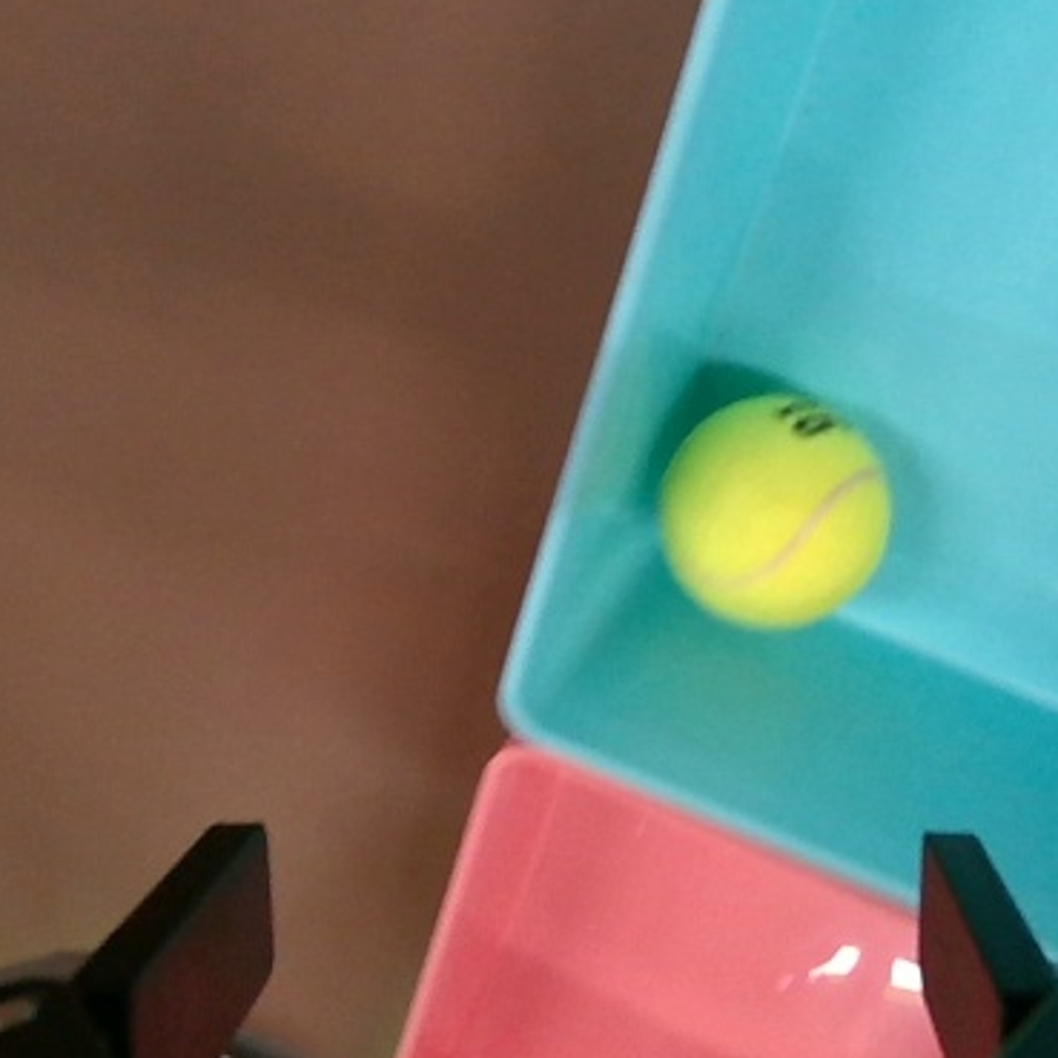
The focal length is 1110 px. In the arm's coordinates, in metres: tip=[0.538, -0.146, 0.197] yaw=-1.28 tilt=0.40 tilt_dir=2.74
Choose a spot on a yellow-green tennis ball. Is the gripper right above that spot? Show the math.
Yellow-green tennis ball: at (775, 506)
Going straight down, the gripper lands at: (775, 455)
Error right in the picture ≈ 0.000 m
Error up in the picture ≈ -0.013 m
Picture right, in the arm's axes = (cos(yaw), sin(yaw)) = (cos(-1.28), sin(-1.28)) = (0.287, -0.958)
Picture up, in the arm's axes = (-sin(yaw), cos(yaw)) = (0.958, 0.287)
Move = error right × picture right + error up × picture up = 0.000 × (0.287, -0.958) + (-0.013) × (0.958, 0.287) = (-0.012, -0.004) m
Goal = tip + move = (0.538, -0.146) + (-0.012, -0.004) = (0.526, -0.150) m
Length of the move = √((-0.012)² + (-0.004)²) = 0.013 m
Lined up (within 0.02 m)? 0.013 < 0.02, so yes
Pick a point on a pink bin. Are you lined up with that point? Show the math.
Pink bin: at (643, 976)
Going straight down, the gripper lands at: (775, 455)
Error right in the picture ≈ -0.060 m
Error up in the picture ≈ -0.275 m
Picture right, in the arm's axes = (cos(yaw), sin(yaw)) = (cos(-1.28), sin(-1.28)) = (0.287, -0.958)
Picture up, in the arm's axes = (-sin(yaw), cos(yaw)) = (0.958, 0.287)
Move = error right × picture right + error up × picture up = -0.060 × (0.287, -0.958) + (-0.275) × (0.958, 0.287) = (-0.281, -0.021) m
Goal = tip + move = (0.538, -0.146) + (-0.281, -0.021) = (0.257, -0.167) m
Length of the move = √((-0.281)² + (-0.021)²) = 0.282 m
Lined up (within 0.02 m)? 0.282 ≥ 0.02, so no
